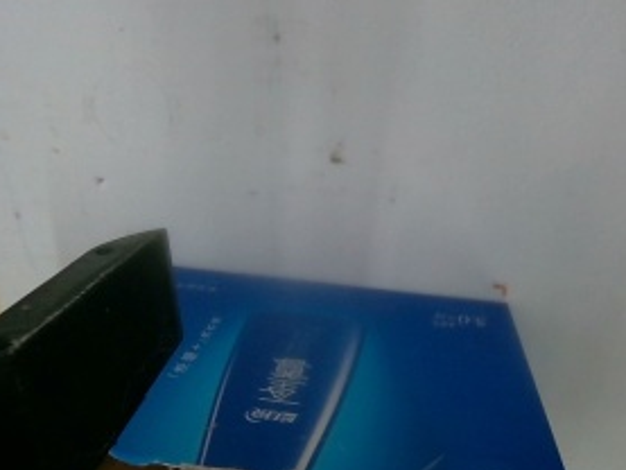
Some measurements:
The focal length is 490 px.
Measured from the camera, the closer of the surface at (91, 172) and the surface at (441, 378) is the surface at (441, 378).
